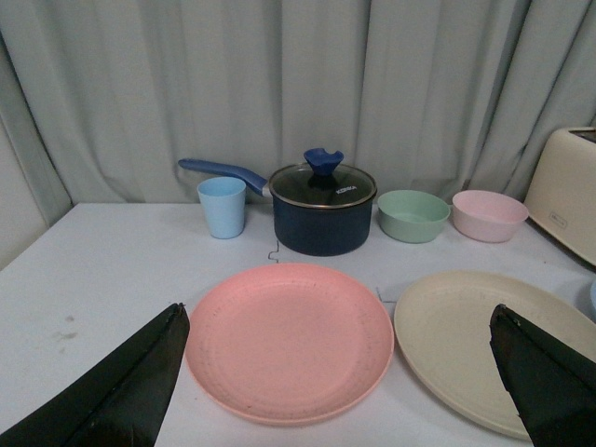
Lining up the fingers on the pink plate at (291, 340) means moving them 0.6 inches to the left and 10.0 inches down.
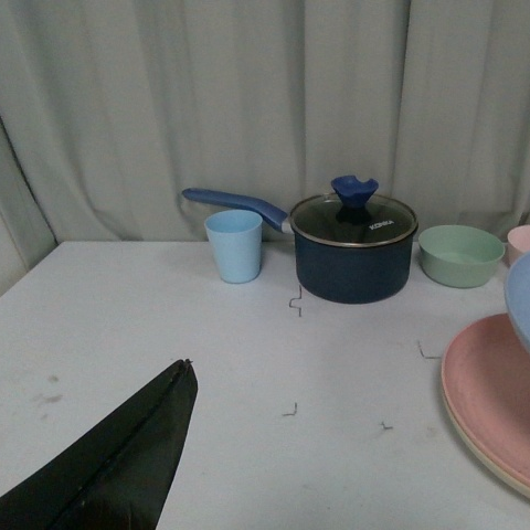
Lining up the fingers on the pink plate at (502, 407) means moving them 6.1 inches to the right and 9.5 inches down.
